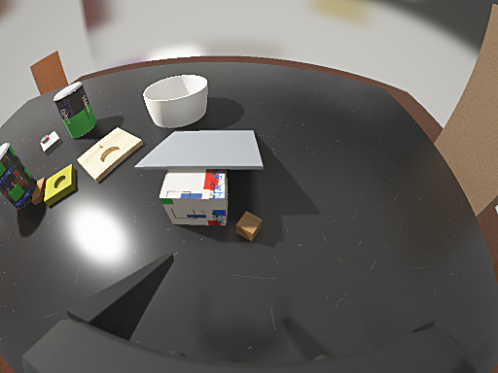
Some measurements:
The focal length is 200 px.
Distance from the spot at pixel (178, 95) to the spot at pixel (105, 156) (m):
0.209 metres
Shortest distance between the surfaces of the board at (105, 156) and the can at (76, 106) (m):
0.082 metres
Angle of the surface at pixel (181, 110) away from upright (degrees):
5 deg
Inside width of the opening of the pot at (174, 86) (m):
0.121 metres
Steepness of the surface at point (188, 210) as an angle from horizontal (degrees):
90 deg
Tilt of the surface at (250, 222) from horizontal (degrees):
0 deg
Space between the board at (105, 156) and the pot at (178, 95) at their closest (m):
0.050 metres
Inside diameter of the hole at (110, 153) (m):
0.040 metres
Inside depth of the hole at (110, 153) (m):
0.008 metres
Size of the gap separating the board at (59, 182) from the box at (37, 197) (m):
0.012 metres
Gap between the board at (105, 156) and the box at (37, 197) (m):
0.084 metres
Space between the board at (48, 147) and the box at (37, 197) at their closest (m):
0.106 metres
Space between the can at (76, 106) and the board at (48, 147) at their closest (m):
0.031 metres
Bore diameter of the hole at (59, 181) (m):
0.029 metres
